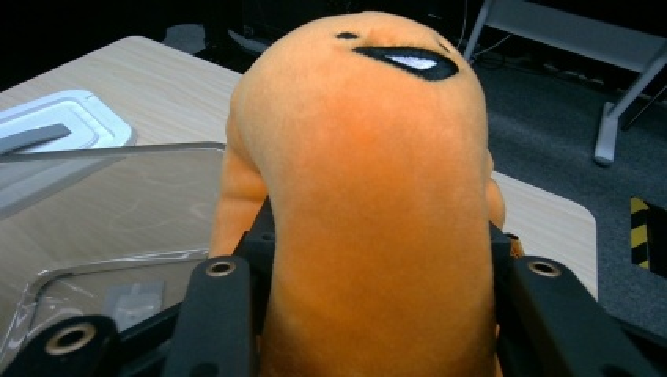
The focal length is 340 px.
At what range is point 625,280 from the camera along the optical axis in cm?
109.0

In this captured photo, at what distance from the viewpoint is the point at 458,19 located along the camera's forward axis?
1.848 meters

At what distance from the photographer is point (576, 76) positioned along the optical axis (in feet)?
6.210

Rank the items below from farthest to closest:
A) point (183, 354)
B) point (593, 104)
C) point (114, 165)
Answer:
point (593, 104) → point (114, 165) → point (183, 354)

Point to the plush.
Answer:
(370, 181)

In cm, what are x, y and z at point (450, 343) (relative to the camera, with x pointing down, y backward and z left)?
(3.0, -6.6, -2.3)

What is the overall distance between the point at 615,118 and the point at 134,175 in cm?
202.8

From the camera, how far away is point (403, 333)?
0.212 ft

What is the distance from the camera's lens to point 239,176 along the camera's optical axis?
99 millimetres

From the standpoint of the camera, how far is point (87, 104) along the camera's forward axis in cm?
47.7

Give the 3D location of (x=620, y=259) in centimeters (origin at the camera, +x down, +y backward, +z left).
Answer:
(24.2, -114.0, -96.7)

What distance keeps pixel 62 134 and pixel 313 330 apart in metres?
0.510

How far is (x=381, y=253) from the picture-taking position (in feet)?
0.211

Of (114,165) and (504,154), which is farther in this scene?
(504,154)

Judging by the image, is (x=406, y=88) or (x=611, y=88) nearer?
(x=406, y=88)

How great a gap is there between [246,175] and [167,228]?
10.32 inches

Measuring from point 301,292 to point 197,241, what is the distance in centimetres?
30.0

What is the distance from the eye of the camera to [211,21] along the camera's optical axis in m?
1.563
